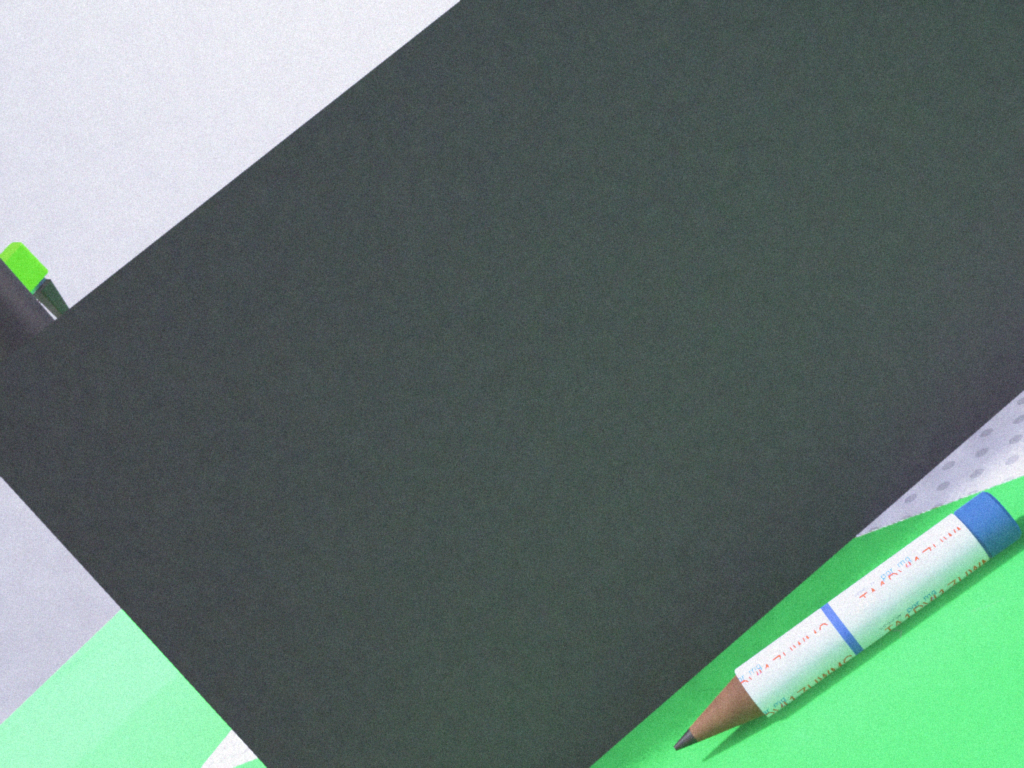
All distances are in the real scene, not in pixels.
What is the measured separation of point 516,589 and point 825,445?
0.115 metres

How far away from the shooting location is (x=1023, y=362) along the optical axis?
1.409 ft

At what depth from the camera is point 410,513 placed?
395 millimetres

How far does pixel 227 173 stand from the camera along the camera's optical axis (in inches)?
135.00

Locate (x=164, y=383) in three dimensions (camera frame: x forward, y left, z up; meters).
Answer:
(0.378, 0.106, 0.000)

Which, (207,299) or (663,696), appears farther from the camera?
(663,696)

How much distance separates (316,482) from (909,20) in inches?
9.68

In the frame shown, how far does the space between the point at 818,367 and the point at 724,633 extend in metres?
0.095

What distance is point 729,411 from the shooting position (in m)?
0.411

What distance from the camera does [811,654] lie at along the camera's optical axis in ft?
1.174

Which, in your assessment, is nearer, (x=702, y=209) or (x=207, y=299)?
(x=207, y=299)

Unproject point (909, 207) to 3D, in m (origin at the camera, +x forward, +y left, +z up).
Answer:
(0.417, -0.133, 0.059)

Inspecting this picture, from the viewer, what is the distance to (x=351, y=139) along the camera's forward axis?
382 mm

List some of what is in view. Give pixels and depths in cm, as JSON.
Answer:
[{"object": "marker", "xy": [859, 616], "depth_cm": 35.6}]

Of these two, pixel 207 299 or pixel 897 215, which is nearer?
pixel 207 299

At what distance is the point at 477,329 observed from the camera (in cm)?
39.4

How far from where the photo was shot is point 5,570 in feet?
14.522

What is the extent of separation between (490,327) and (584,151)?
0.208 feet
